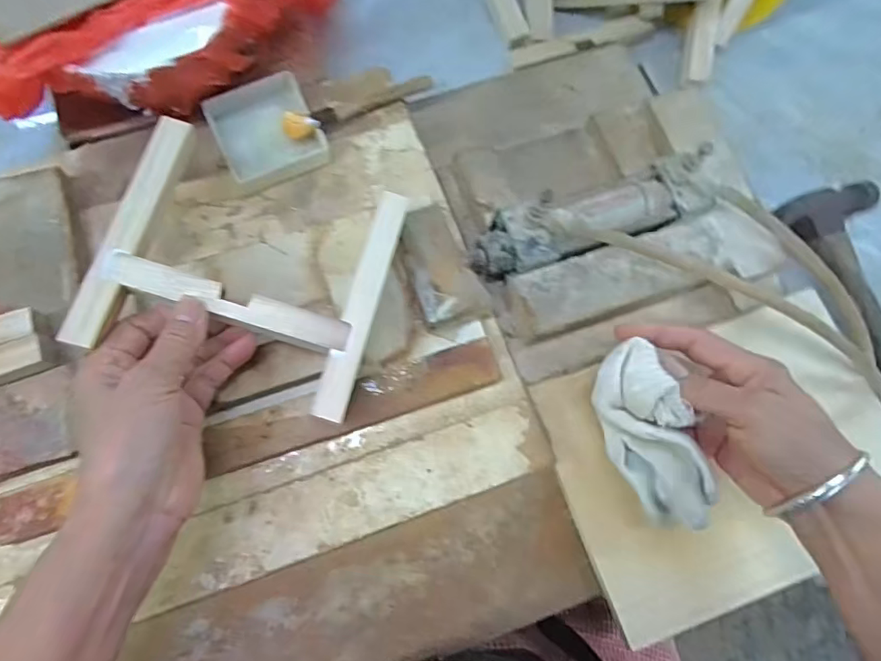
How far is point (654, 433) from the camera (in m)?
0.299
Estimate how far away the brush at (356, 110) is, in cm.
39.6
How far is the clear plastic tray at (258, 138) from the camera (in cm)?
38.8
